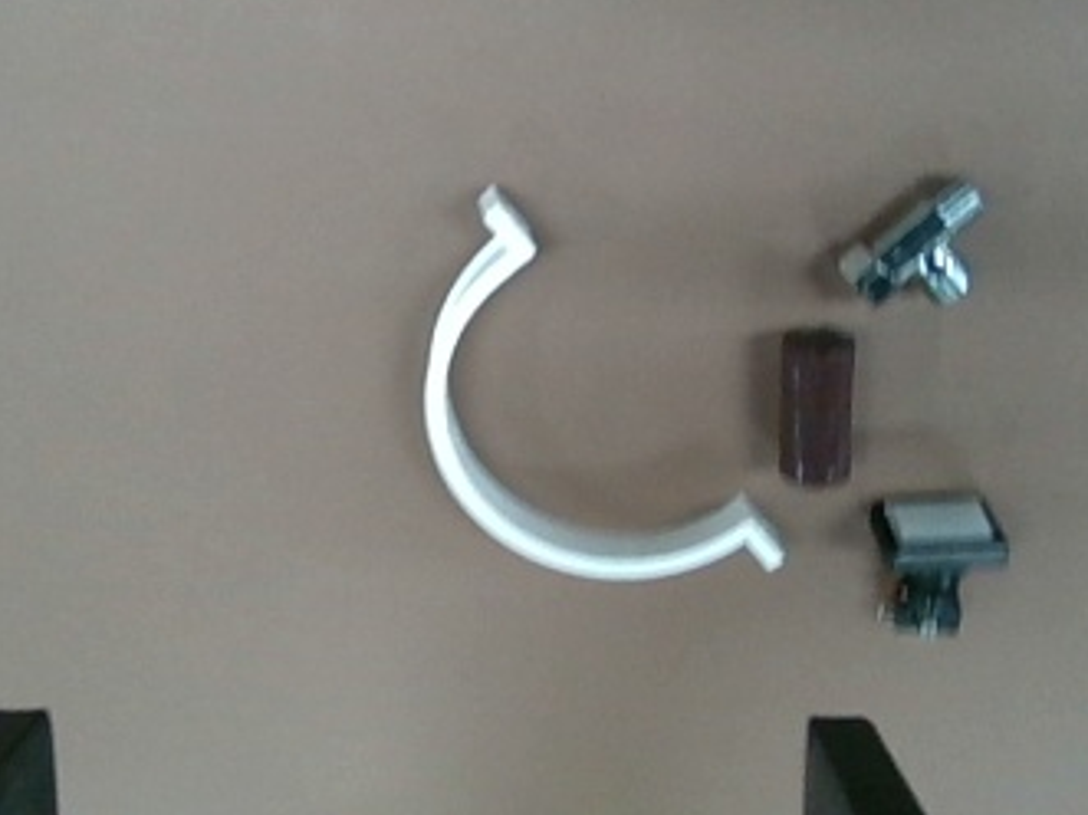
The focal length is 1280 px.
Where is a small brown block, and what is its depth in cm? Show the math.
Position in the image: (813, 402)
Edges: (816, 330), (816, 488)
Apparent size = 488 - 330 = 158 px
Physical size ≈ 6.6 cm
Distance from the camera = focal length * physical size / apparent size = 1280 * 6.6 / 158 = 53.5 cm
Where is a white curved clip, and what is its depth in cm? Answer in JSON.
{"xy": [504, 511], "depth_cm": 53.7}
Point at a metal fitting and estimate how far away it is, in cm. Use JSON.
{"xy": [915, 241], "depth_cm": 49.2}
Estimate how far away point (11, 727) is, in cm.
14.5
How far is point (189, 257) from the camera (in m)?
0.517
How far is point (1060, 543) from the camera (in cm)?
56.0
